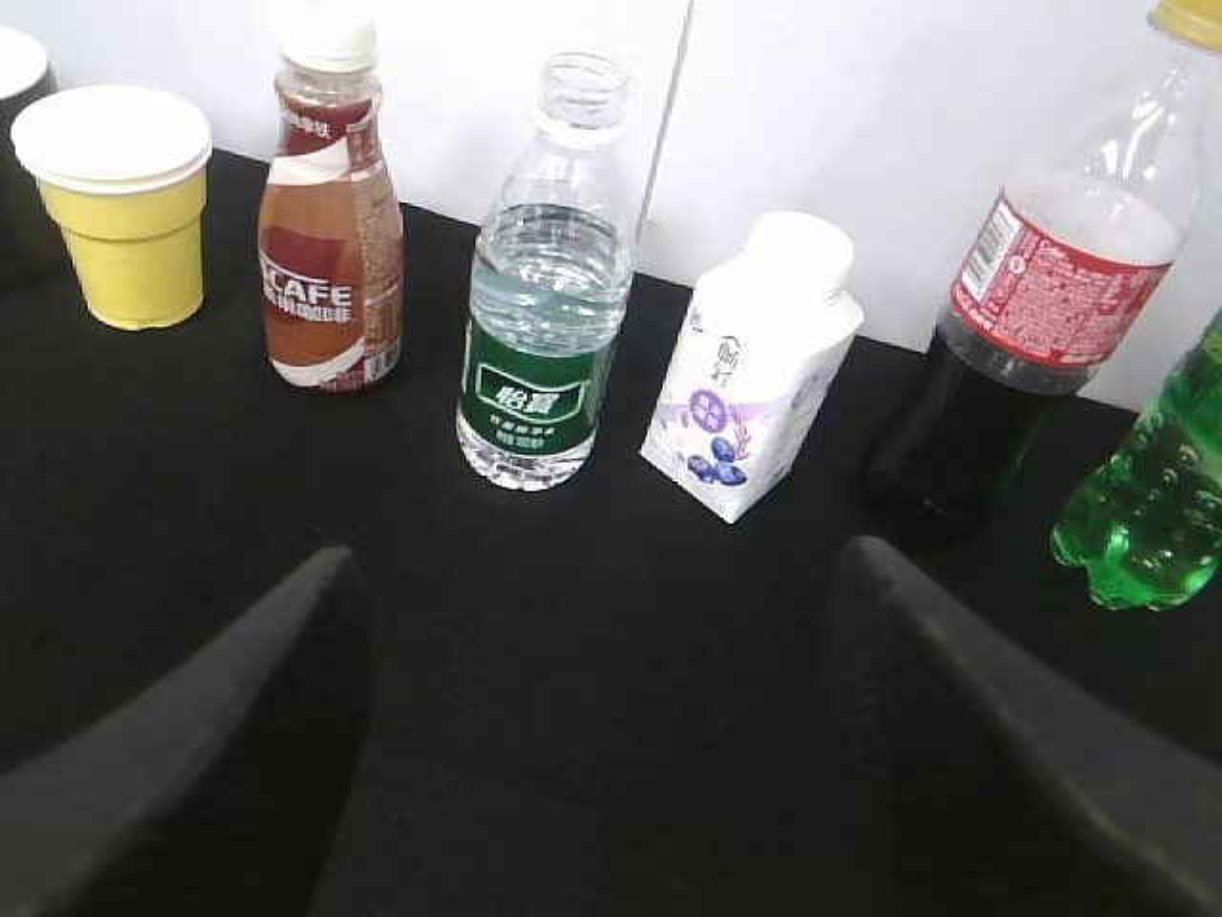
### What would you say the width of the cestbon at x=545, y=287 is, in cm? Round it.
6 cm.

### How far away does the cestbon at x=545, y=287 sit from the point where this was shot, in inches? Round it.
13 in.

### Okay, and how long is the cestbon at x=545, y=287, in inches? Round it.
7 in.

